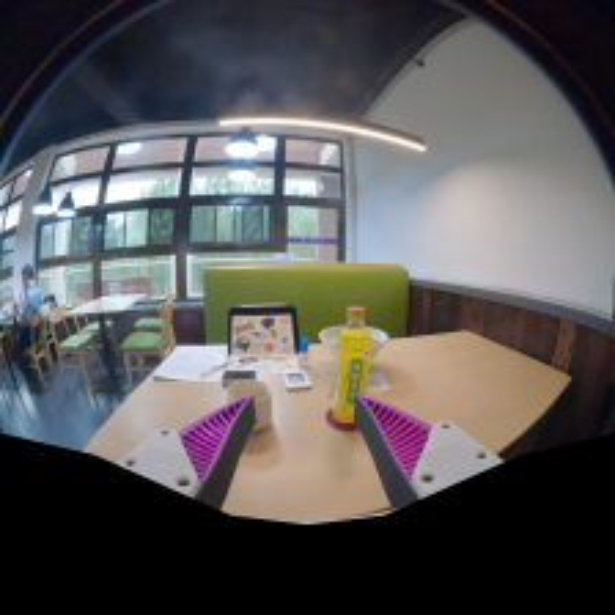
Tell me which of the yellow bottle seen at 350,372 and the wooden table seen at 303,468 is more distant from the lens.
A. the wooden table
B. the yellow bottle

B.

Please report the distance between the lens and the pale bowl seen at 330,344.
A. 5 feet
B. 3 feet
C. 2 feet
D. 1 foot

C.

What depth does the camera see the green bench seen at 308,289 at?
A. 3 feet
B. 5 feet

B.

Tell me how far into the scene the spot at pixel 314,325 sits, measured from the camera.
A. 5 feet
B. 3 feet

A.

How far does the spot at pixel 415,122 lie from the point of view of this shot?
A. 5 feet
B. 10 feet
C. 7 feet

A.

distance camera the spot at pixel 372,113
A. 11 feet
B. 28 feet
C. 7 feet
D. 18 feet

C.

